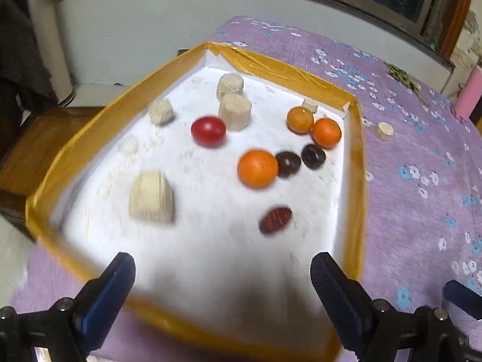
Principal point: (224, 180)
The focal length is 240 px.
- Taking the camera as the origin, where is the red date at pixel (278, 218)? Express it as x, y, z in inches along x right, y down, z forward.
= (1.7, 0.9, 7.0)
